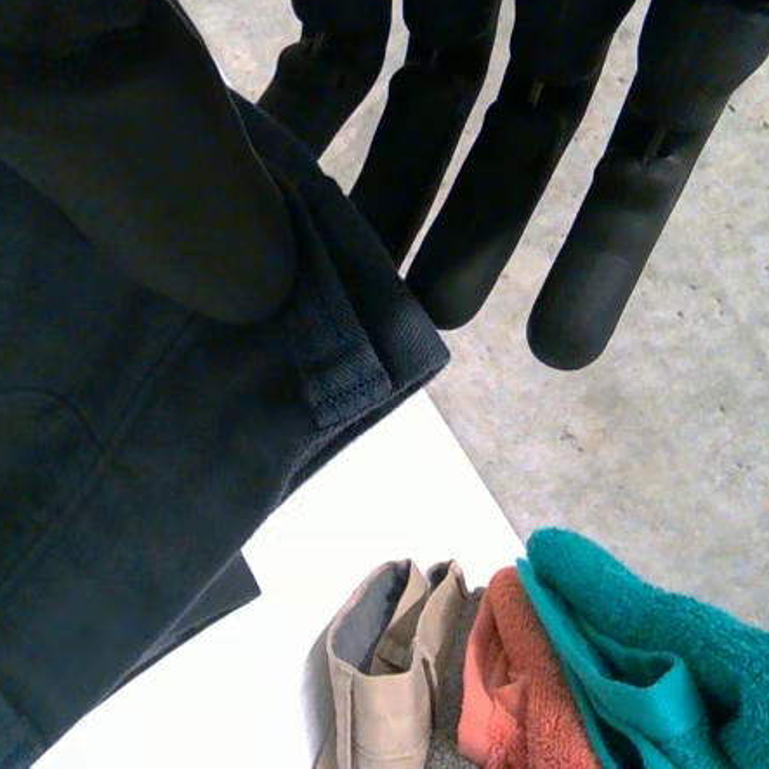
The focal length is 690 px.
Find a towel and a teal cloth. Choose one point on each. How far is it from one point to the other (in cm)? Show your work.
Towel: at (521, 716), depth ≈ 30.8 cm
Teal cloth: at (679, 686), depth ≈ 25.7 cm
Gap across the image ≈ 6.1 cm
Depth gap = 30.8 - 25.7 = 5.1 cm
Distance = sqrt(gap across the image^2 + depth gap^2) = sqrt(6.1^2 + 5.1^2) = 8.0 cm
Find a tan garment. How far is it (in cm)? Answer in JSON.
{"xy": [389, 637], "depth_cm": 42.0}
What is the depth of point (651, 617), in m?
0.300
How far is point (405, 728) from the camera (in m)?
0.317
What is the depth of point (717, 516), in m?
0.669
